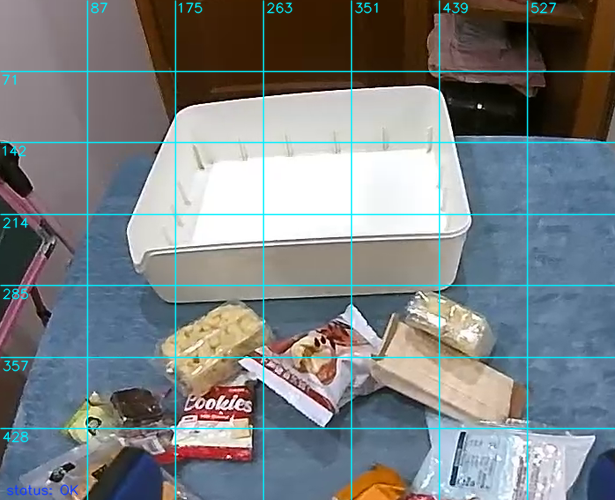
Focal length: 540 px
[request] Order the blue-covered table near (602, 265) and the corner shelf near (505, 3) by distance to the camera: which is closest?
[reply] the blue-covered table
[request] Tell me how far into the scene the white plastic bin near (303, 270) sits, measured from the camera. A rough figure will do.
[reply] 473 mm
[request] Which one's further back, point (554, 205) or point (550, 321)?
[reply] point (554, 205)
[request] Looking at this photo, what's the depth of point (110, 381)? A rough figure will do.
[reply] 477 mm
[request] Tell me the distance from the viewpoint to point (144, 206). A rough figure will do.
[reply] 521 mm
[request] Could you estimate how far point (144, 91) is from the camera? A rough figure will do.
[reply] 1696 mm
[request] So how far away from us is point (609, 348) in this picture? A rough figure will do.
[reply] 418 mm
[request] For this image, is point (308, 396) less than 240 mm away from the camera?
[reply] no
